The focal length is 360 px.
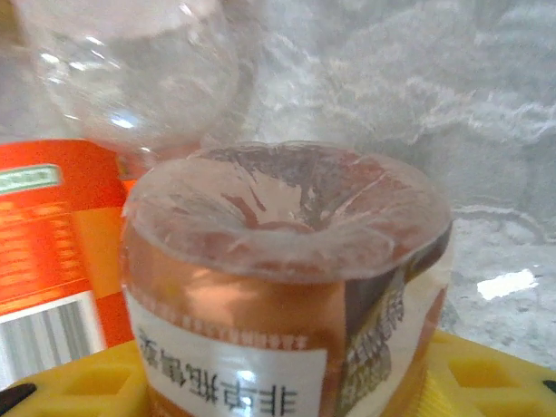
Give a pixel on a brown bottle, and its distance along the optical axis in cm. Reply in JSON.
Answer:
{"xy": [282, 293], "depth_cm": 4.5}

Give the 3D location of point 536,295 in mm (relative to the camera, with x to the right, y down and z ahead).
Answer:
(87, 29, 116)

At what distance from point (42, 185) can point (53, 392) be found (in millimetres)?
67

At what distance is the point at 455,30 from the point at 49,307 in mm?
151

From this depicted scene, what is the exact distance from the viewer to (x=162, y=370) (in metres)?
0.05

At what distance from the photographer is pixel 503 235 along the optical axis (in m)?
0.12

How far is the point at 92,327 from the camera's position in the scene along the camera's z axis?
106mm

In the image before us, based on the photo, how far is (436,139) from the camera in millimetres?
118

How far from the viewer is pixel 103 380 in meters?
0.07

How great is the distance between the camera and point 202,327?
1.86 inches

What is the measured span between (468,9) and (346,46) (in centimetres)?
3.9

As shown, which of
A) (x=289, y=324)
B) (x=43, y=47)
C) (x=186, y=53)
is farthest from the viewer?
(x=186, y=53)

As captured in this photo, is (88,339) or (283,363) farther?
(88,339)

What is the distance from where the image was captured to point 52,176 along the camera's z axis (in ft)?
0.35

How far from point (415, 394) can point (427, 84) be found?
9.5 centimetres

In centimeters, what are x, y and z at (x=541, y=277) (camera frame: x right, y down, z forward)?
(8.8, 2.3, 11.5)

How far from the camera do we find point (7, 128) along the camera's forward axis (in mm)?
170

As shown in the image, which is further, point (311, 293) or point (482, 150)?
point (482, 150)
